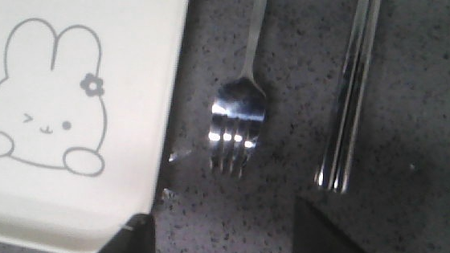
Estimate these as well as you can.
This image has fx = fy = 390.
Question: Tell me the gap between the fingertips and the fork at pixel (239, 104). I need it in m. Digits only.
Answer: 0.09

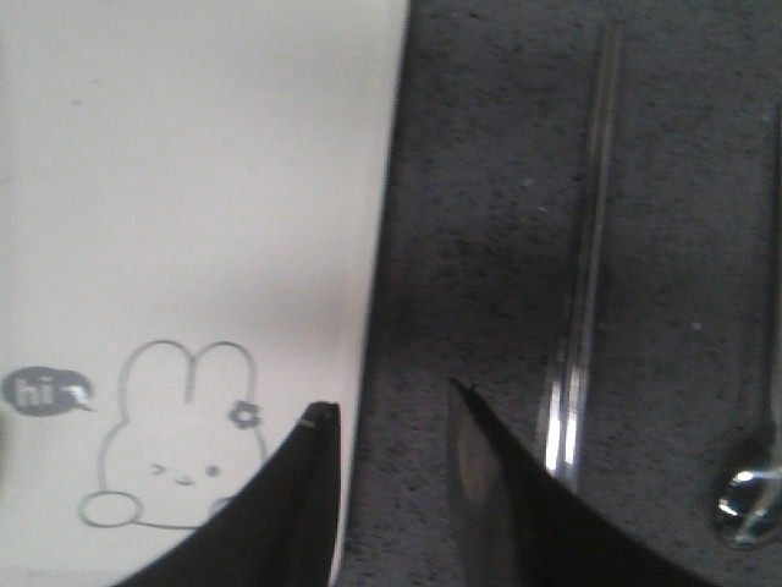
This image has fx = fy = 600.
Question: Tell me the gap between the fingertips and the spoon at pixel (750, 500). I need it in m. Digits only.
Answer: 0.20

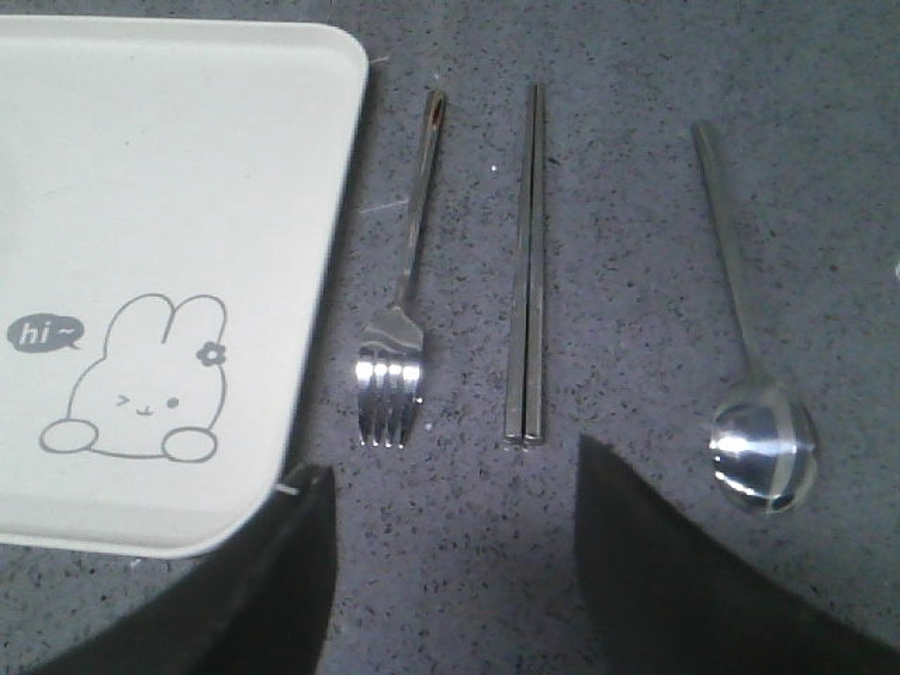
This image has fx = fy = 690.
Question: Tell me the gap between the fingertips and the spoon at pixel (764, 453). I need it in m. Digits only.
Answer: 0.17

